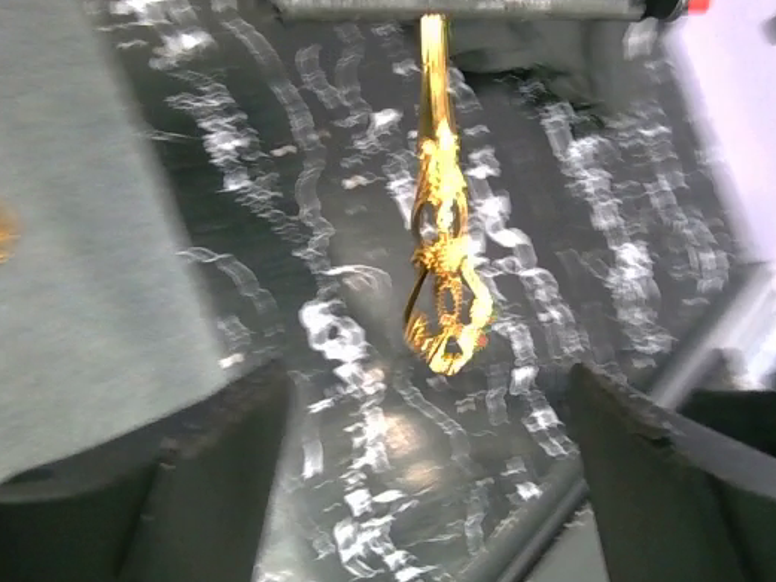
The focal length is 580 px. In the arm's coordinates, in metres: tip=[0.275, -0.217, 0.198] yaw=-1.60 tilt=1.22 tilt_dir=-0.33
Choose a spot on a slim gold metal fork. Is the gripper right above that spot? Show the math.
Slim gold metal fork: at (440, 215)
Where the gripper would land: (197, 405)
Error right in the image ≈ -0.009 m (measured in the arm's xy plane; from this camera angle, the point appears right of the landing spot)
Error up in the image ≈ 0.037 m
Image right, in the arm's axes = (cos(yaw), sin(yaw)) = (cos(-1.60), sin(-1.60)) = (-0.029, -1.000)
Image up, in the arm's axes = (-sin(yaw), cos(yaw)) = (1.000, -0.029)
Move = error right * image right + error up * image up = -0.009 * (-0.029, -1.000) + 0.037 * (1.000, -0.029) = (0.037, 0.008) m
New position = tip + move = (0.275, -0.217) + (0.037, 0.008) = (0.312, -0.209) m
Distance to move = sqrt(0.037^2 + 0.008^2) = 0.038 m
Lined up (within 0.02 m)? 0.038 >= 0.02, so no
